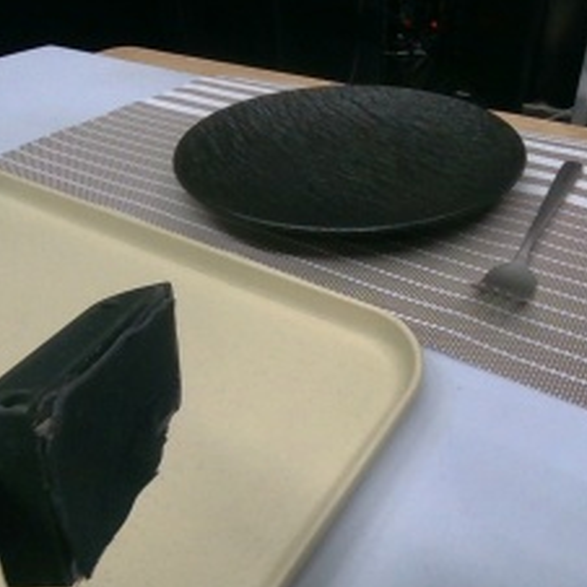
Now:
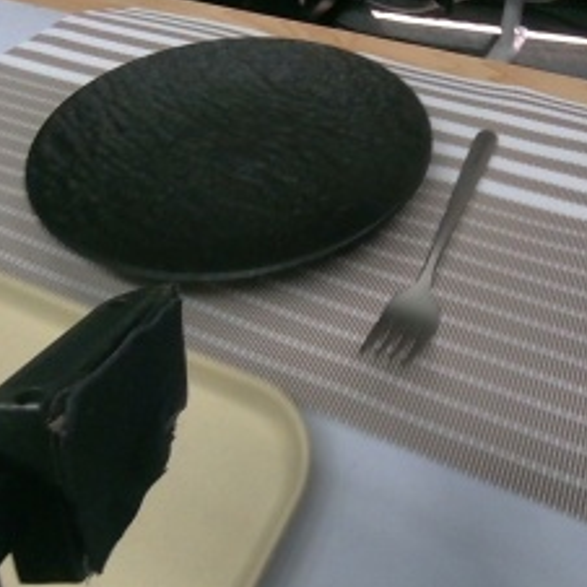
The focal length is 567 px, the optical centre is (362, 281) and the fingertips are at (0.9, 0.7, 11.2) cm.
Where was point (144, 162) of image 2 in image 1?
[269, 164]
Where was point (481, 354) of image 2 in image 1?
[579, 315]
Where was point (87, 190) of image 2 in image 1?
[222, 177]
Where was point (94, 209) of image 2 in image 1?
[228, 188]
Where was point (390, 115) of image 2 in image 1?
[486, 140]
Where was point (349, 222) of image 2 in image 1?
[451, 206]
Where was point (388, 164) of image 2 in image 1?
[485, 172]
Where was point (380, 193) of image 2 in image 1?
[478, 189]
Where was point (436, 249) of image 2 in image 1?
[530, 239]
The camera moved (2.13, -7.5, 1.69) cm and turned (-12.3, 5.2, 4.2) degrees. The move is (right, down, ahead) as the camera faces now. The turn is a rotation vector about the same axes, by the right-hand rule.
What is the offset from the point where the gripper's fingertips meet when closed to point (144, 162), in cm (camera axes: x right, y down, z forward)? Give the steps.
Same point in image 1: (269, 164)
Lens distortion: small
Without the rotation = (269, 164) rotated by (12.3, -5.2, -4.2) degrees = (192, 35)
Disparity in y = 35 - 162 = -127 px
Pixels from centre = 35 - 281 = -246 px
Depth = (focal length * move down - pixels from centre * move ahead) / disparity = (567 * (-7.5) - (-246) * 1.69) / (-127) = (-4252.5 - (-415.74)) / (-127) = -3836.76 / (-127) = 30.2 cm
Right of the camera = (x - centre x) * depth / focal length = (144 - 362) * 30.2 / 567 = -11.6 cm
Down from the camera = (y - centre y) * depth / focal length = (162 - 281) * 30.2 / 567 = -6.3 cm
From the fingertips = (right, down, depth) - fingertips = (-11.6, -6.3, 30.2) - (0.9, 0.7, 11.2) = (-12.5, -7.0, 19.0) cm
Would the fingertips close on that exact spot? no
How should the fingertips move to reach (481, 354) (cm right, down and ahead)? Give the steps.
Same point in image 1: (579, 315)
Lens distortion: small
Without the rotation = (579, 315) rotated by (12.3, -5.2, -4.2) degrees = (522, 179)
Disparity in y = 179 - 354 = -175 px
Pixels from centre = 179 - 281 = -102 px
Depth = (focal length * move down - pixels from centre * move ahead) / disparity = (567 * (-7.5) - (-102) * 1.69) / (-175) = (-4252.5 - (-172.38)) / (-175) = -4080.12 / (-175) = 23.3 cm
Right of the camera = (x - centre x) * depth / focal length = (481 - 362) * 23.3 / 567 = 4.9 cm
Down from the camera = (y - centre y) * depth / focal length = (354 - 281) * 23.3 / 567 = 3.0 cm
From the fingertips = (right, down, depth) - fingertips = (4.9, 3.0, 23.3) - (0.9, 0.7, 11.2) = (4.0, 2.3, 12.1) cm
Would the fingertips close on that exact spot? no
